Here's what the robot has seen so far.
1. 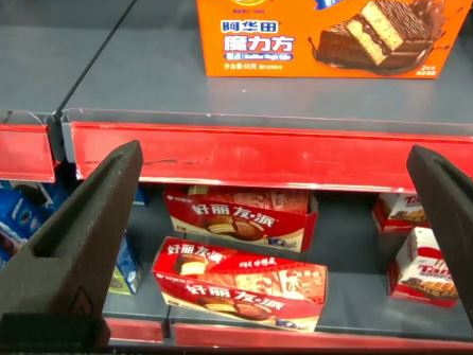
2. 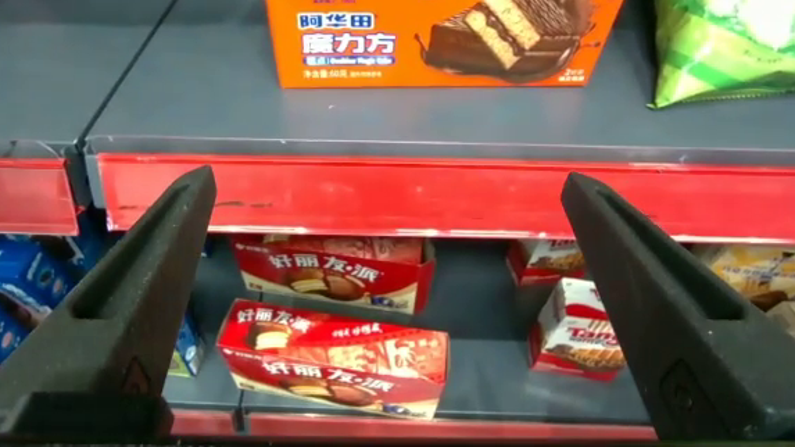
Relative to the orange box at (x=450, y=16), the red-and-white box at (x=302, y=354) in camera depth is farther.
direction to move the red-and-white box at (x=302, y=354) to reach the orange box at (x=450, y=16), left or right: right
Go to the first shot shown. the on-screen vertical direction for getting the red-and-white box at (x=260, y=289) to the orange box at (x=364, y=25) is up
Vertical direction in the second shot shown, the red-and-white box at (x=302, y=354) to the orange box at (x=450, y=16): up.
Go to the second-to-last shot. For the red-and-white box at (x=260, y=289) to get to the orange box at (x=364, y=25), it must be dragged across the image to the right.
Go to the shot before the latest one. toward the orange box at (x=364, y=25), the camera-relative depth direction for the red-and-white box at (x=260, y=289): closer
